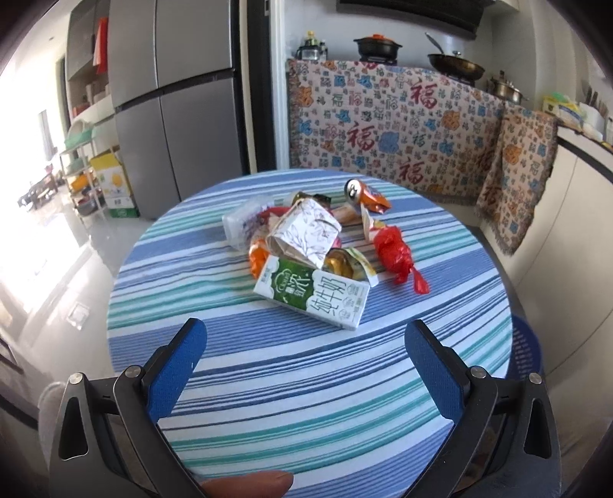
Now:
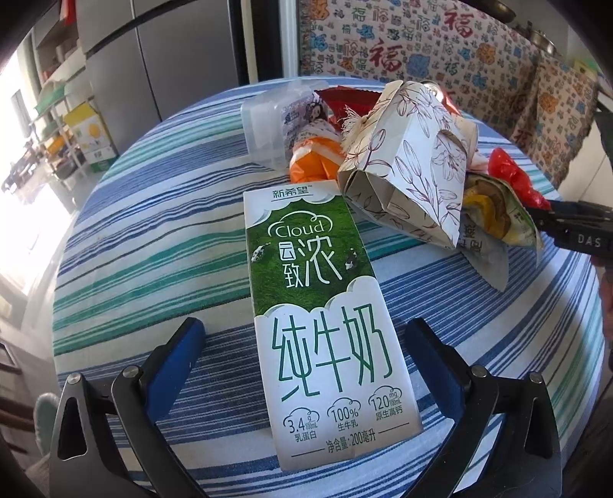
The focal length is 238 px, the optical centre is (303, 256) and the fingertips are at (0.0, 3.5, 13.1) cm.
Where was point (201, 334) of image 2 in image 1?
[202, 335]
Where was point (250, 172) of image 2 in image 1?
[228, 251]
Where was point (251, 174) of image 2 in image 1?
[228, 252]
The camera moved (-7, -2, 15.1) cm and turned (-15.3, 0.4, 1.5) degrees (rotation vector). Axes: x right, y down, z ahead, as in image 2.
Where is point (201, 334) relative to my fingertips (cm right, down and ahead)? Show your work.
Same point in image 1: (202, 335)
Lens distortion: too large to triangulate
Estimated depth ≈ 11.2 cm
Right of the camera ≈ -5.3 cm
Down from the camera ≈ 4.1 cm
Offset = (right, down, depth) − fingertips = (-5.3, 4.1, 11.2) − (0.0, 3.5, 13.1) = (-5.3, 0.6, -1.9) cm
If I closed now, would that point be between the fingertips? no
